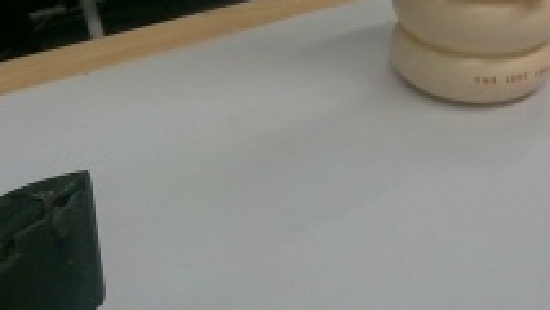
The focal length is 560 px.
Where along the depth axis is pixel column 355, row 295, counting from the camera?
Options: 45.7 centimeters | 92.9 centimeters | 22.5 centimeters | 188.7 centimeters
22.5 centimeters

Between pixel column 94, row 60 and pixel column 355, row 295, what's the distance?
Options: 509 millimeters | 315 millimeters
315 millimeters

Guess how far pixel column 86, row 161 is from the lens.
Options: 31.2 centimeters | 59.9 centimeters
31.2 centimeters

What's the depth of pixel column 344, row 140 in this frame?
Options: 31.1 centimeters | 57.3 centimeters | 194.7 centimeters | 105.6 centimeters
31.1 centimeters

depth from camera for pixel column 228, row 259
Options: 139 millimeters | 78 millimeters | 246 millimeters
246 millimeters

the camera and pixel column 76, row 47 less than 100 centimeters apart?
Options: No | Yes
Yes

